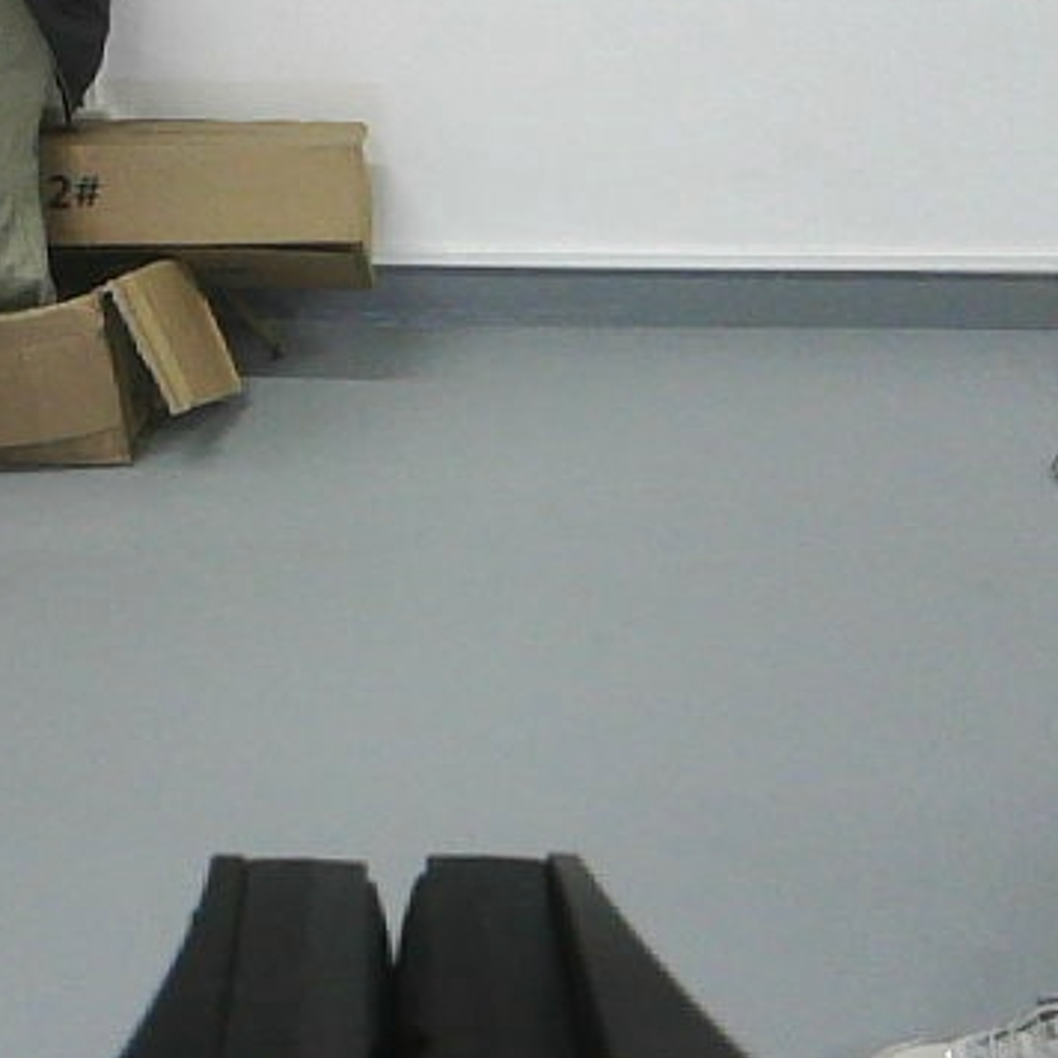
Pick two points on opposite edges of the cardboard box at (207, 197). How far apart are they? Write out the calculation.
Physical span ≈ 24.9 cm
Edges: (206, 280), (209, 122)
Span in the image = √((209 − 206)² + (280 − 122)²) = 158 px
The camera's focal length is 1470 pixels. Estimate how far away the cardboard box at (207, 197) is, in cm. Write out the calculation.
Depth = focal length × physical span ÷ span in the image = 1470 × 24.9 ÷ 158 = 231.7 cm
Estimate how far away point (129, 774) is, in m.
1.544
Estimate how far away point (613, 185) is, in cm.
242.8
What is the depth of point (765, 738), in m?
1.587
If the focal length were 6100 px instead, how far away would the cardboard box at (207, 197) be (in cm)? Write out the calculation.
Depth = focal length × physical span ÷ span in the image = 6100 × 24.9 ÷ 158 = 961.3 cm
